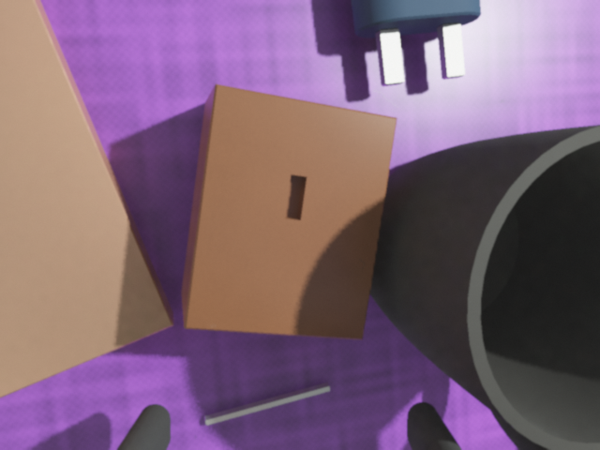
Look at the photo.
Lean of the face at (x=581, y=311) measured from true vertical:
3 degrees
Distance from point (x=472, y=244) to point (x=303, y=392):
10 centimetres
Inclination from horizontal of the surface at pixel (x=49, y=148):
0 degrees
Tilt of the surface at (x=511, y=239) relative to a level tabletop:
0 degrees
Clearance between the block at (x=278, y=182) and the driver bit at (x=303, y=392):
3 centimetres
